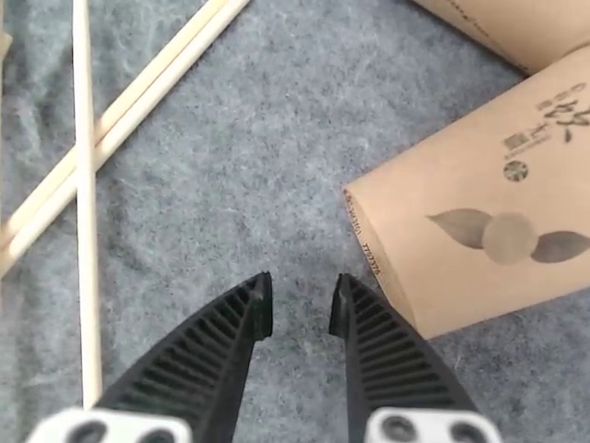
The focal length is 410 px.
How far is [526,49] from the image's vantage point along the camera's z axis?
143 millimetres

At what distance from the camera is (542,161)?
0.104 m

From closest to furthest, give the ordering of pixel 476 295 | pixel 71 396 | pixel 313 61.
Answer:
pixel 476 295 < pixel 71 396 < pixel 313 61

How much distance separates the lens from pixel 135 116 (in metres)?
0.154

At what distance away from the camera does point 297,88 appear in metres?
0.166

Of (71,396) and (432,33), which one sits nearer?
(71,396)

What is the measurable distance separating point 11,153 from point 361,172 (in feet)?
0.423

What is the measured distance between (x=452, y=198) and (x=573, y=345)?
0.321 ft

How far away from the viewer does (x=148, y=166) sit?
156mm

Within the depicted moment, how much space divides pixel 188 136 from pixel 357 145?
0.065m

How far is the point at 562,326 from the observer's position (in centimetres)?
16.0

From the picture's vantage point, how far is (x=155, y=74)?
158 mm

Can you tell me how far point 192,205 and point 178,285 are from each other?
3.0 cm

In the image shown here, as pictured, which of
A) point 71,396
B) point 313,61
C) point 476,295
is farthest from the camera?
point 313,61

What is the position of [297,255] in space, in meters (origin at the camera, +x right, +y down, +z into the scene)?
(-0.003, 0.013, 0.156)

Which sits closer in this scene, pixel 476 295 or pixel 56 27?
pixel 476 295

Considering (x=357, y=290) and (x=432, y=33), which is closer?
(x=357, y=290)

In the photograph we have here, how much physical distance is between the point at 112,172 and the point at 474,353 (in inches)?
5.92

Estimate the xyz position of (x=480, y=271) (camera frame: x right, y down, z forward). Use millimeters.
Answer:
(46, 13, 108)

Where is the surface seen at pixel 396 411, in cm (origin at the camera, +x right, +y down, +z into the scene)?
(1.7, 3.5, 7.7)

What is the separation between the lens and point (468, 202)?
108 millimetres

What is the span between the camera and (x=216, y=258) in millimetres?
153
